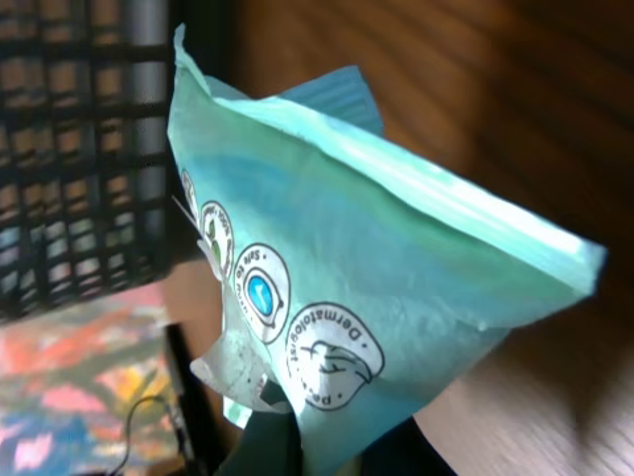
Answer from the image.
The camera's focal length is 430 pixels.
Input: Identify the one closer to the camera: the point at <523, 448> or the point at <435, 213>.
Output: point at <435, 213>
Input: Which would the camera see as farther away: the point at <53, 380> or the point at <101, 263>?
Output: point at <53, 380>
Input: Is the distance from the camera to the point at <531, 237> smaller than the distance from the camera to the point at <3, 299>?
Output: Yes
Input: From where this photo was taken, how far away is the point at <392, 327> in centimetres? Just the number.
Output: 6.8
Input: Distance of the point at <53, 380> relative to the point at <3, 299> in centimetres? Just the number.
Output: 95.8
